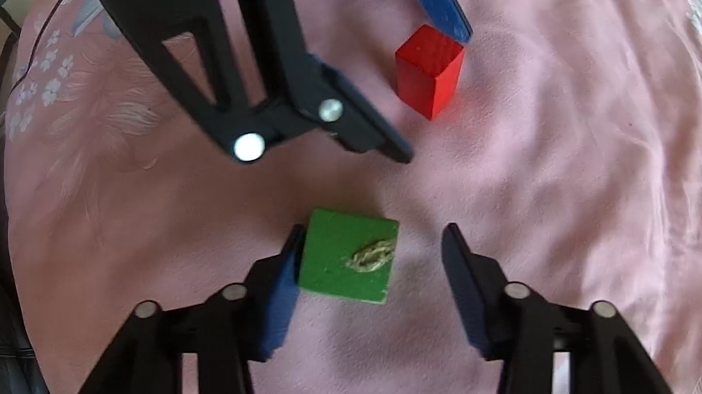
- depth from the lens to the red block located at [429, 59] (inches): 4.4
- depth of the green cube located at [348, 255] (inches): 3.8
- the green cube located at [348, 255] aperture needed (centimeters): 2.9
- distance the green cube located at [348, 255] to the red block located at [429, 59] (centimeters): 7.6
